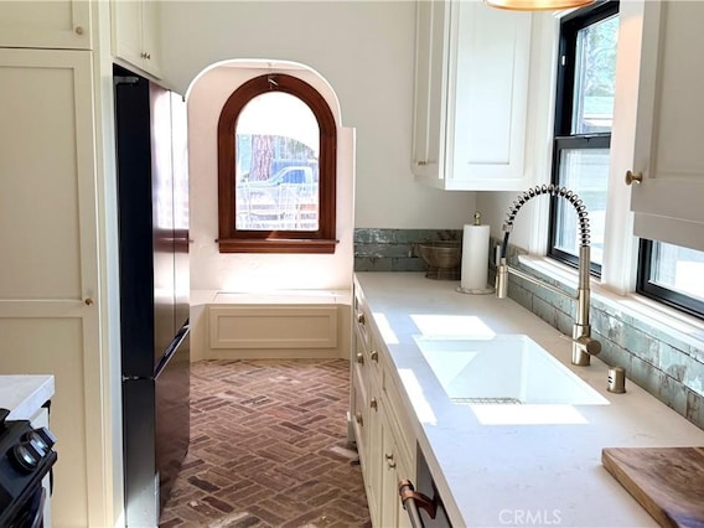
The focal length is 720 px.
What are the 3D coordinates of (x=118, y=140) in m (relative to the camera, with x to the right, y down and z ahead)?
(-0.87, -0.46, 2.67)

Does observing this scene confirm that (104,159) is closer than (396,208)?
Yes

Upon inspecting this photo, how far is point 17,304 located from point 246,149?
11.2 ft

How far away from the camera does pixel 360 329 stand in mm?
3404

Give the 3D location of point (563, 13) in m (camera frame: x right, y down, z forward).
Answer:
(0.83, -0.99, 2.81)

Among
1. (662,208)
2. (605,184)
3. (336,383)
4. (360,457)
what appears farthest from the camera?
(336,383)

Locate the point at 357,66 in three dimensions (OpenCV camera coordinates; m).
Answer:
(0.03, -1.00, 3.62)

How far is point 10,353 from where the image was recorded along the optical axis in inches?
107

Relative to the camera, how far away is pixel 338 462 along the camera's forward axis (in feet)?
12.0

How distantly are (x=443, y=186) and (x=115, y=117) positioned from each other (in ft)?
4.45

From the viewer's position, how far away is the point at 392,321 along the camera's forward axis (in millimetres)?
2659

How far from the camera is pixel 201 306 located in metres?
5.36

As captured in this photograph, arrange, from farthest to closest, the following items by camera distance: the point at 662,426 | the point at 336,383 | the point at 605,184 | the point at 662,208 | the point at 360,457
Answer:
the point at 336,383 > the point at 360,457 > the point at 605,184 > the point at 662,426 > the point at 662,208

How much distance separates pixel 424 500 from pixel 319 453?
7.63 feet

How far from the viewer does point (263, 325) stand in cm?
542

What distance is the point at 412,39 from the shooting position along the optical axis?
362 cm

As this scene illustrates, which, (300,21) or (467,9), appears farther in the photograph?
(300,21)

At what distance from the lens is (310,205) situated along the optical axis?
6.01 meters

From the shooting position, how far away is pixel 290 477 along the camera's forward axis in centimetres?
348

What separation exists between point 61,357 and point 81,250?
1.39ft

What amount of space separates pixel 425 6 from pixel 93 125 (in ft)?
5.57

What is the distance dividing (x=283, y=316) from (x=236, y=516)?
7.88 feet
